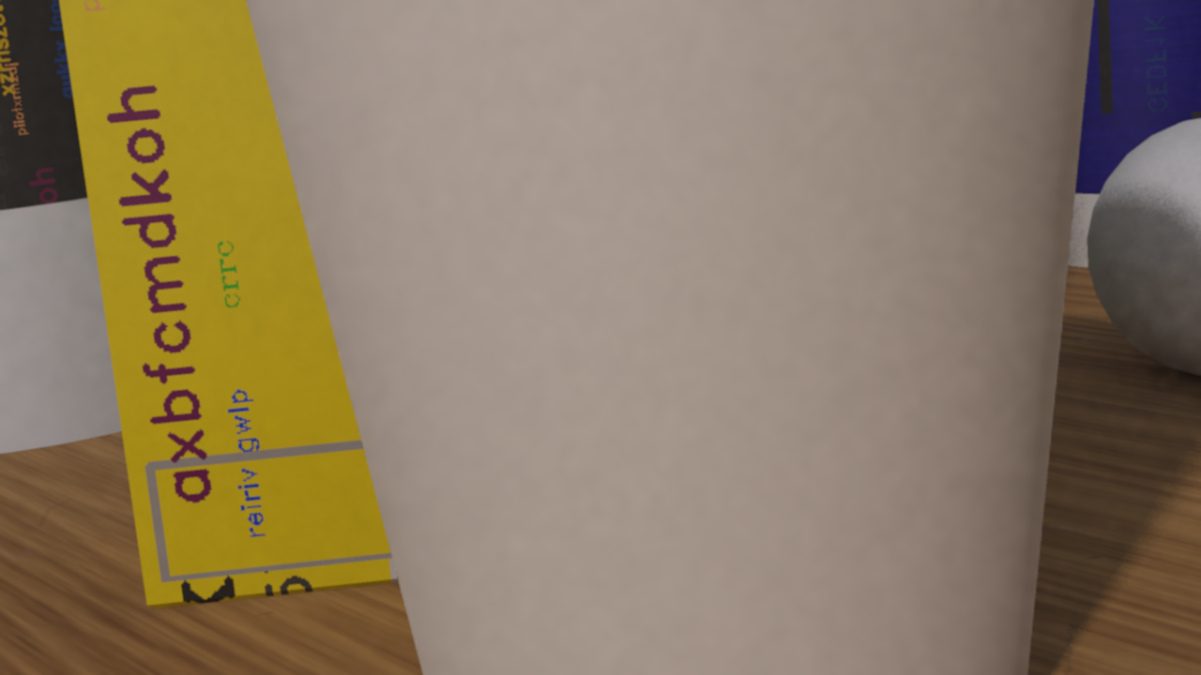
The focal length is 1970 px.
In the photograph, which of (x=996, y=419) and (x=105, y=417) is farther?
(x=105, y=417)

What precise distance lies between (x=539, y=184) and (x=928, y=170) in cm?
3.1

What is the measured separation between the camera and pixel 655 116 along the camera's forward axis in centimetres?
14.8

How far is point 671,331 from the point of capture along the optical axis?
0.503 ft

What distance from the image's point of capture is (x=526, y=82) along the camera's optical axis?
0.488ft

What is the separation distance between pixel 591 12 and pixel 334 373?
99 mm

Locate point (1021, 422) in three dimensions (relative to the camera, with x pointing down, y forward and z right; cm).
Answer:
(0.7, 17.1, 3.6)

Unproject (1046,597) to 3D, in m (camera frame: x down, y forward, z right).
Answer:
(0.029, 0.217, 0.049)

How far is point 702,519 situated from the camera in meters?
0.16

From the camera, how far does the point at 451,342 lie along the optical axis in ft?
0.53

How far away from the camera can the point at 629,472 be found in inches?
6.22

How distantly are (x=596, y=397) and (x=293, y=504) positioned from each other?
0.09 meters

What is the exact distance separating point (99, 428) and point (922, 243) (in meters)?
0.21

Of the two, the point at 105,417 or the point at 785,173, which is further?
the point at 105,417

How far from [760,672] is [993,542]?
0.02m

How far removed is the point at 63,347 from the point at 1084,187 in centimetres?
20.0

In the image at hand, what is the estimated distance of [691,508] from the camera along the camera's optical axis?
15.9 cm

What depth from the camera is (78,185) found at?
323mm

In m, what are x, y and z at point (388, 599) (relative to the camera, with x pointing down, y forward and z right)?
(0.031, 0.236, -0.025)

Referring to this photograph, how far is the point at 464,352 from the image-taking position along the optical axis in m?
0.16
